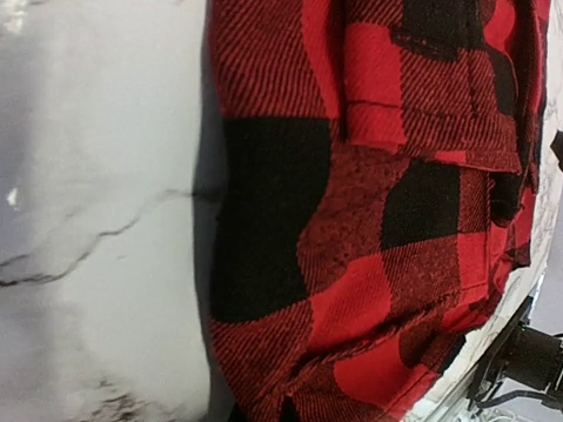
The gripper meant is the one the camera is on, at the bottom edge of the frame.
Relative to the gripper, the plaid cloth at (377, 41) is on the right.
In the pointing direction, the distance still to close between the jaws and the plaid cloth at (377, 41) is 1.8 cm.
